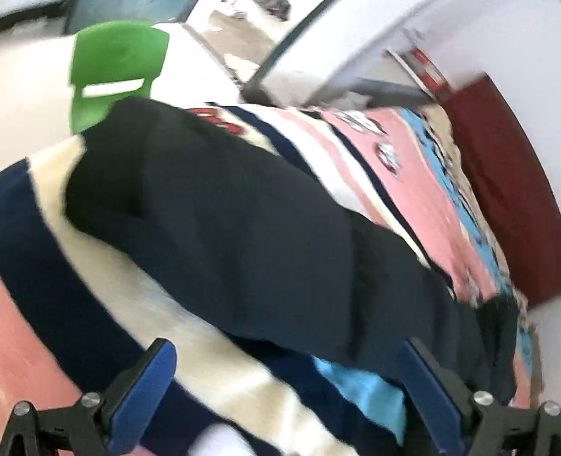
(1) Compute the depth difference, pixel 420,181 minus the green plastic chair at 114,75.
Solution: by 6.8 inches
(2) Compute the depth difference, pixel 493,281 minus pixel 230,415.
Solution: by 32.0 inches
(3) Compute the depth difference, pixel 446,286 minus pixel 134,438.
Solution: by 9.3 inches
